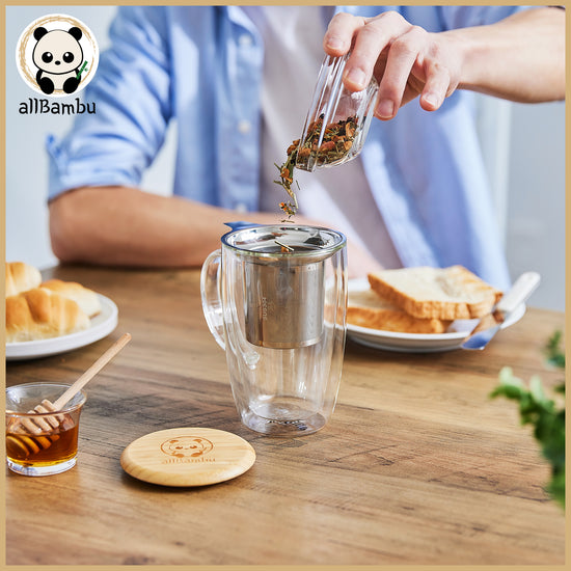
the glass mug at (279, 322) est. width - 10.0 centimeters
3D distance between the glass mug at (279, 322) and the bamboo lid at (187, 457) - 12.0 centimeters
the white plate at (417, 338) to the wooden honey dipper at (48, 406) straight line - 32.7 centimeters
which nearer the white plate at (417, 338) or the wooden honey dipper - The wooden honey dipper
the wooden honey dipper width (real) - 2.2 centimeters
